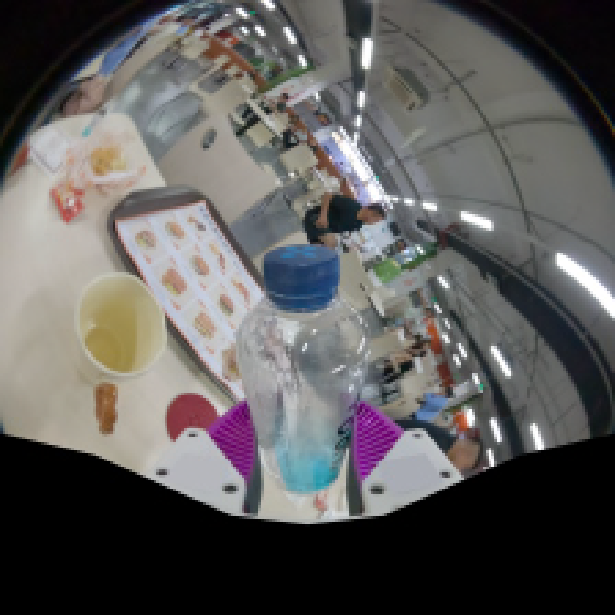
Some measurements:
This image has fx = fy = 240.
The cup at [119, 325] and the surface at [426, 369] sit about 473 cm from each other.
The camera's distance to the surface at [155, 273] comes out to 30 cm.
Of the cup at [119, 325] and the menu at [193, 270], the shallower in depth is the cup.
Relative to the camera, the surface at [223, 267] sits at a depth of 46 cm.
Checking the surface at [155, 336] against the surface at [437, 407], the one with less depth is the surface at [155, 336].
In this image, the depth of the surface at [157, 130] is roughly 152 cm.
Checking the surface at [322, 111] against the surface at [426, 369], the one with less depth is the surface at [426, 369].
